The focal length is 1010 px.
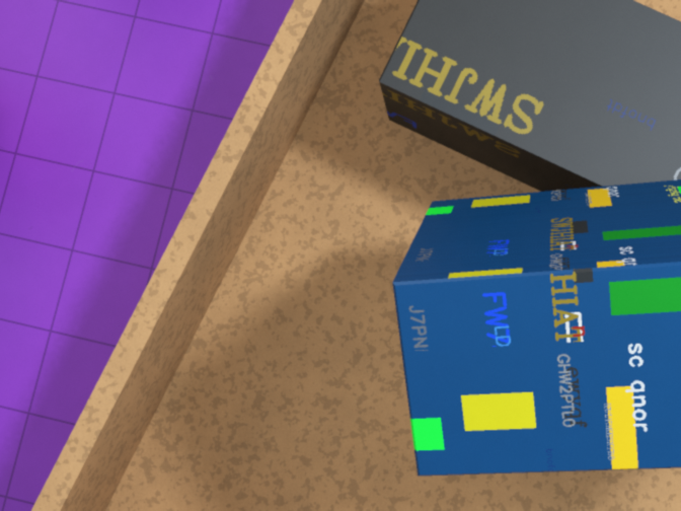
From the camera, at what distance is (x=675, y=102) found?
14.84 inches

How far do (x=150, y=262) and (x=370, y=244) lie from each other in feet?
0.332

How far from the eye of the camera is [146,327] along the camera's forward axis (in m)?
0.385

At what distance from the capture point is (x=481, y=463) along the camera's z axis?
0.996ft

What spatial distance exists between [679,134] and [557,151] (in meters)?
0.046

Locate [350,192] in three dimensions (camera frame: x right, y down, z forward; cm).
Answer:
(0.4, -2.9, 46.0)

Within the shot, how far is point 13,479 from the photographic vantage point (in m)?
0.457

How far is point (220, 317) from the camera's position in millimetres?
457

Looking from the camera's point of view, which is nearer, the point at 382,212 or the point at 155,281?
the point at 155,281

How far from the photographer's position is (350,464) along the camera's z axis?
17.51 inches

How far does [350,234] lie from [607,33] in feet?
0.474

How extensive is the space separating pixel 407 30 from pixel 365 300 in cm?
12.6

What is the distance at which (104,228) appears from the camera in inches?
18.44

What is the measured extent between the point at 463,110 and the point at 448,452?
141 mm

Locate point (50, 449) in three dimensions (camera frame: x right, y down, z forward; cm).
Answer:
(-13.0, 8.7, 45.8)

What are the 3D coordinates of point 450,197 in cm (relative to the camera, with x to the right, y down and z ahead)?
(5.0, -2.6, 45.6)

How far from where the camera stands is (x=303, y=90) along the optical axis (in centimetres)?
43.8

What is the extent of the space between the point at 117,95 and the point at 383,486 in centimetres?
21.8

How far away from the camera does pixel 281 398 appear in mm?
450
